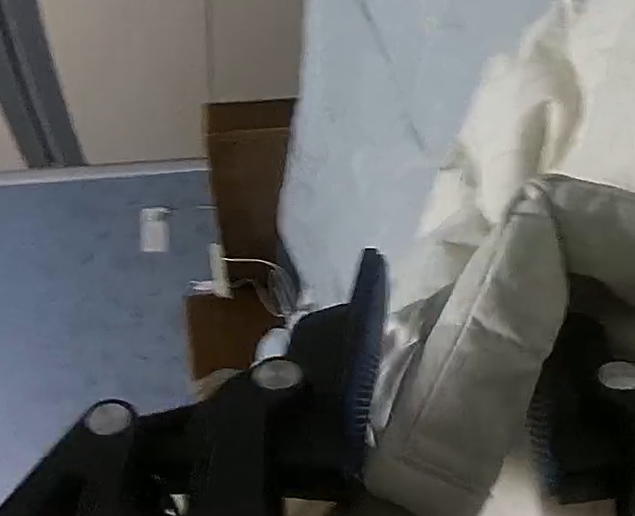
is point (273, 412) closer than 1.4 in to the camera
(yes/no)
no
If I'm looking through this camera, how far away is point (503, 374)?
The camera is 3.1 in from point (503, 374).
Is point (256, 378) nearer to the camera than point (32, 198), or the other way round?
Point (256, 378), I think.
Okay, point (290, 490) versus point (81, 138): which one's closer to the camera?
point (290, 490)
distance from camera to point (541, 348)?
3.2 in, roughly.
